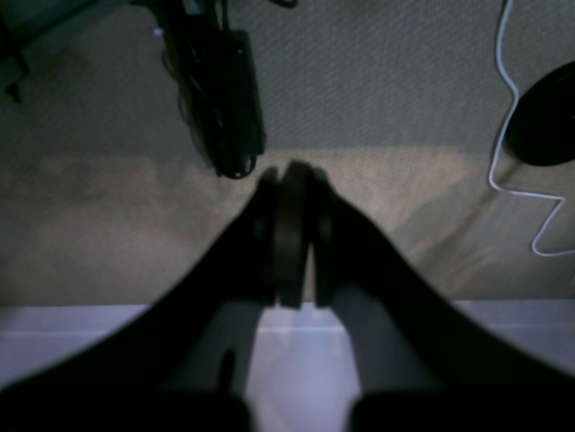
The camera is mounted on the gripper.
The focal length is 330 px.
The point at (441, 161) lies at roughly 614 millimetres from the camera.
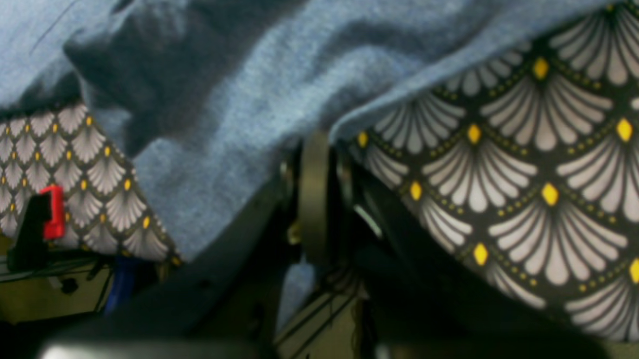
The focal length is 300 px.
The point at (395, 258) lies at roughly 66 millimetres from the camera.
